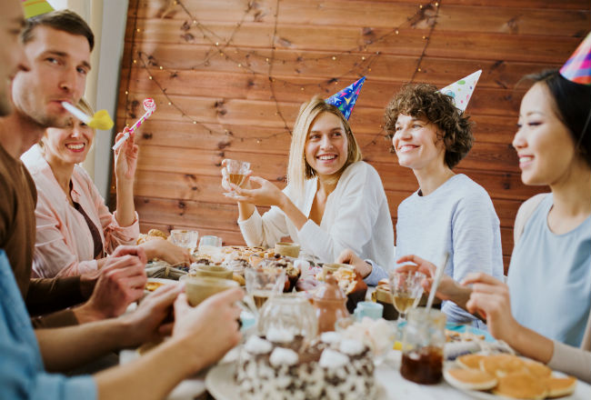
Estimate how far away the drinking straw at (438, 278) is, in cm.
96.8
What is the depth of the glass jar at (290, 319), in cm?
83.8
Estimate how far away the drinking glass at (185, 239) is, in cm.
189.2
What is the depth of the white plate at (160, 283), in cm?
132.3
